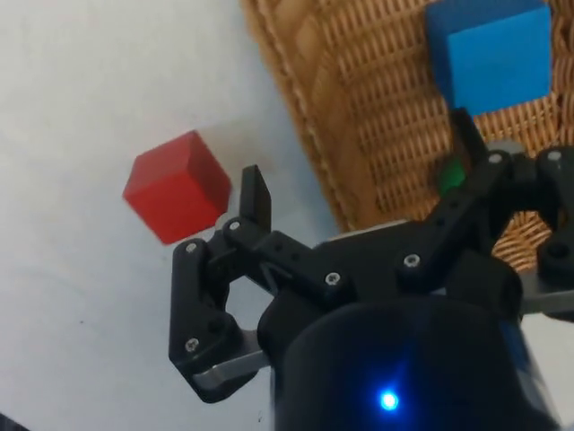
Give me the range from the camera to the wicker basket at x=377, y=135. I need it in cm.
36 centimetres
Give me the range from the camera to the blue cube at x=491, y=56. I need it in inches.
11 inches
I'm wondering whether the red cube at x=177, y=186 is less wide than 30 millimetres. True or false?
false
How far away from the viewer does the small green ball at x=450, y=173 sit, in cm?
35 centimetres
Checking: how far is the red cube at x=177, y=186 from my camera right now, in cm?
34 centimetres
